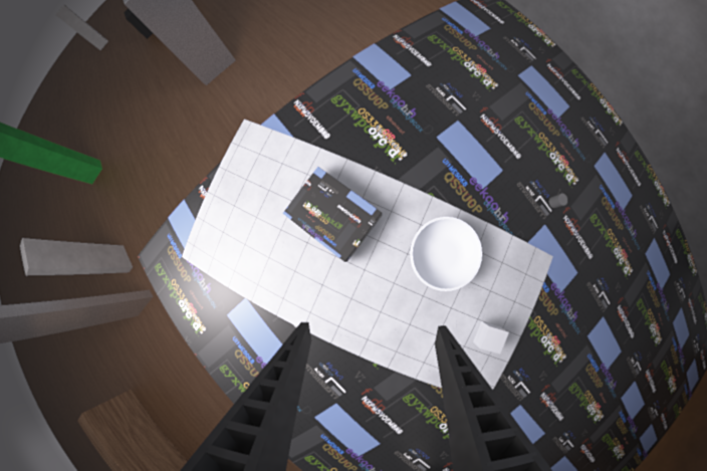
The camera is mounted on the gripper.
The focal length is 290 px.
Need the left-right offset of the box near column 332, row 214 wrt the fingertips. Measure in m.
Left by 0.063 metres

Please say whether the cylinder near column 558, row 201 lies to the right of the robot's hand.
Yes

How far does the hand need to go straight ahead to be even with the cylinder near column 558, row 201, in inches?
11.3 inches

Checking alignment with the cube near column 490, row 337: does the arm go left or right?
Right

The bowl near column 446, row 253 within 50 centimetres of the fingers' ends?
Yes

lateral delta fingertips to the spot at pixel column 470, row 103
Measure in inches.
Right by 6.4 inches

